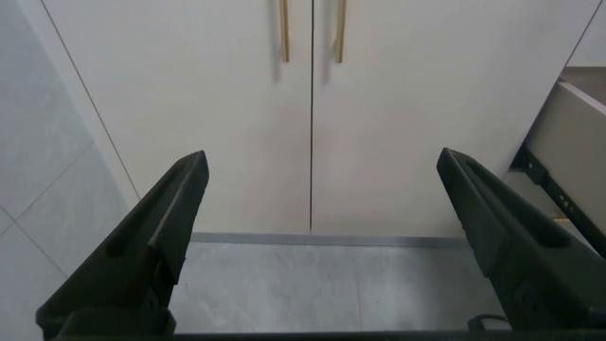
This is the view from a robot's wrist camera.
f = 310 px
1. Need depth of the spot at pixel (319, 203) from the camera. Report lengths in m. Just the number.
0.669
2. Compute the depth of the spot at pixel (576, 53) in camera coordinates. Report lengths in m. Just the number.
0.437
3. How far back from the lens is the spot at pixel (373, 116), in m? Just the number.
0.522
